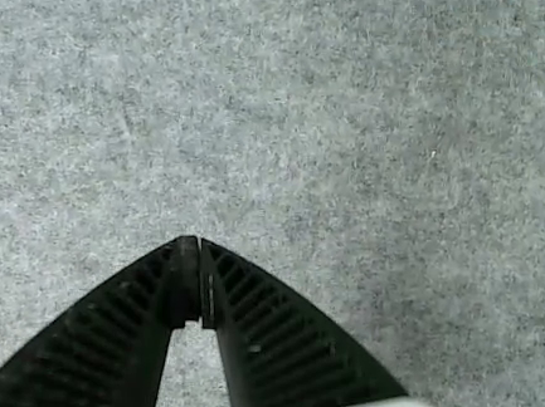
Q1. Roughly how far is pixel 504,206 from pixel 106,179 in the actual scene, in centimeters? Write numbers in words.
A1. eighteen centimetres

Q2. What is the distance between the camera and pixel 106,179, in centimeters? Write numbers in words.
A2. twenty-five centimetres

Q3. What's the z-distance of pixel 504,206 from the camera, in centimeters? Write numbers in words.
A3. twenty-seven centimetres

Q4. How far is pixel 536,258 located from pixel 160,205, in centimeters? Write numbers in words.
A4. seventeen centimetres

